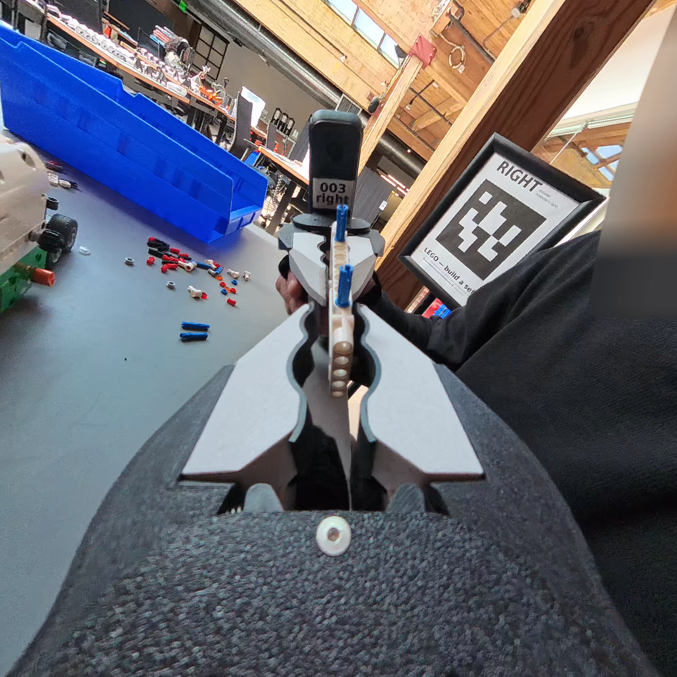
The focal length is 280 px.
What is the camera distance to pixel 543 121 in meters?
0.66

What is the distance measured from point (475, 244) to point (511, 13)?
4.71 meters

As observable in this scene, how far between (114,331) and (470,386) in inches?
13.76

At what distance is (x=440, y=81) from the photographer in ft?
14.33

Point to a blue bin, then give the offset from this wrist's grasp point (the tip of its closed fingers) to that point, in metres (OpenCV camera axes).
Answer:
(128, 139), offset (-0.261, -0.233, 0.200)

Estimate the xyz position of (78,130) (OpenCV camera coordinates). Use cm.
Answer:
(-32.2, -25.7, 35.1)

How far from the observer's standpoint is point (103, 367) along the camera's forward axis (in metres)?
0.19

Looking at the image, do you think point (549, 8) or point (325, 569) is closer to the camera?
point (325, 569)

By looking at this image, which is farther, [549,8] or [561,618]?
[549,8]

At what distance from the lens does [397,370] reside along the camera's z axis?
94 mm

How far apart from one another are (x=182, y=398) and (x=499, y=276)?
16.53 inches

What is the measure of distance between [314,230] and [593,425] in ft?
0.90

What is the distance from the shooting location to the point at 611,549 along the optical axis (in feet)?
0.61

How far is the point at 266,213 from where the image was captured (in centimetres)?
356.4

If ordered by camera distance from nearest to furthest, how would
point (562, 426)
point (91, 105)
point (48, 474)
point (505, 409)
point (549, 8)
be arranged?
point (48, 474), point (562, 426), point (505, 409), point (91, 105), point (549, 8)

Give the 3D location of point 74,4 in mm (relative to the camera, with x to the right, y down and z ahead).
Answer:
(-2398, -3034, 2577)

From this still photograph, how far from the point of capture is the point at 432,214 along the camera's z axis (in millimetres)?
667

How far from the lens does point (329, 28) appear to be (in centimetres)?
498.7
